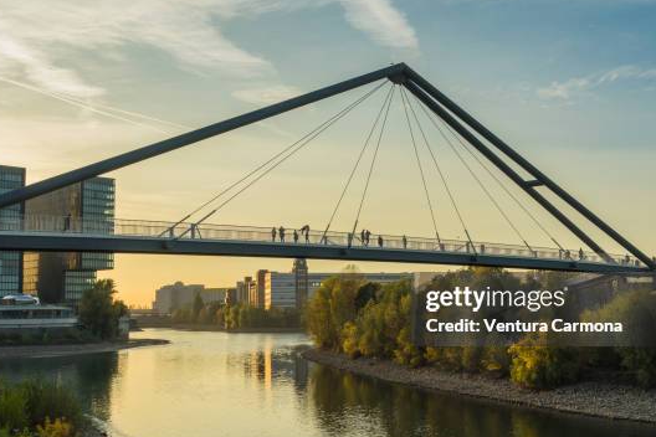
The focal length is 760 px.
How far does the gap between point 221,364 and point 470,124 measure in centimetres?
4192

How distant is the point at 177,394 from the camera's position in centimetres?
5318

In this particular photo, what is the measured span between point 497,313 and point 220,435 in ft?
97.9

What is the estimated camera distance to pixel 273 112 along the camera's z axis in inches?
1442

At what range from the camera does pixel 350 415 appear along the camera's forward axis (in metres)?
44.3

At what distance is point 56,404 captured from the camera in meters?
27.3

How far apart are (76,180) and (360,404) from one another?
2585 centimetres

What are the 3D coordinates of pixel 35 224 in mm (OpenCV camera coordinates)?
(-13577, 262, 35554)

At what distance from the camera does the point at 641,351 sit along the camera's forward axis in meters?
47.8

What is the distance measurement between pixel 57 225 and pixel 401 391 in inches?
1169

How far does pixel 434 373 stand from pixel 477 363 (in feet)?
15.9

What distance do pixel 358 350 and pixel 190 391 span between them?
84.7ft

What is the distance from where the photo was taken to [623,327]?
162ft

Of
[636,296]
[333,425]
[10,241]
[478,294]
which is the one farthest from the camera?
[478,294]

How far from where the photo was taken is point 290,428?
131ft

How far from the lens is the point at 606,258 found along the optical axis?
5664 centimetres

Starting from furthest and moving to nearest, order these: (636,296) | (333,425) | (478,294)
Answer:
(478,294), (636,296), (333,425)

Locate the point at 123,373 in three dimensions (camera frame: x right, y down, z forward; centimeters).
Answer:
(-1870, 1416, 6983)

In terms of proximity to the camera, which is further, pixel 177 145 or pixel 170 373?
pixel 170 373

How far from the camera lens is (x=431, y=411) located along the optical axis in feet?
150

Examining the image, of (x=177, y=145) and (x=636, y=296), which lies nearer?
(x=177, y=145)

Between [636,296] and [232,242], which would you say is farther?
[636,296]

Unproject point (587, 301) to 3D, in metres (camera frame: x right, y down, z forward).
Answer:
(22.13, 7.06, 64.46)
